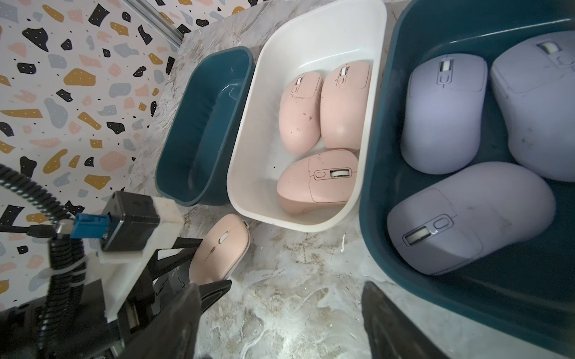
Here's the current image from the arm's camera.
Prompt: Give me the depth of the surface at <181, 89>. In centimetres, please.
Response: 53.6 centimetres

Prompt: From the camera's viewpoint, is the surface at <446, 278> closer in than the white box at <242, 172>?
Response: yes

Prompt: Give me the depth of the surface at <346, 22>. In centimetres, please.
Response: 24.7 centimetres

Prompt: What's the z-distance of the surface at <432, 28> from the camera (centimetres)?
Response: 20.3 centimetres

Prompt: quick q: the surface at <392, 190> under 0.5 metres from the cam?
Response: yes

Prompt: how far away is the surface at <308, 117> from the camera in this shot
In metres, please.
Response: 0.254 metres

